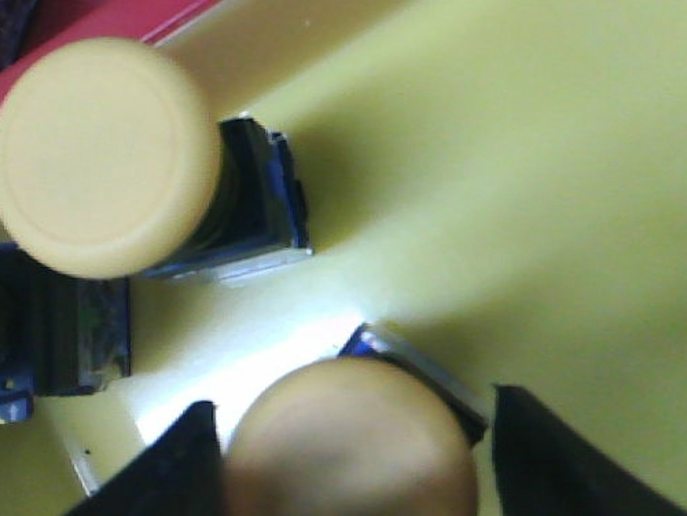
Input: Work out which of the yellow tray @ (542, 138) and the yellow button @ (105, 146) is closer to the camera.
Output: the yellow button
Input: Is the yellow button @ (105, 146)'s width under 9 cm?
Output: yes
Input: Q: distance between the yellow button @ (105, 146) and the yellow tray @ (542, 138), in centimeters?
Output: around 11.0 cm
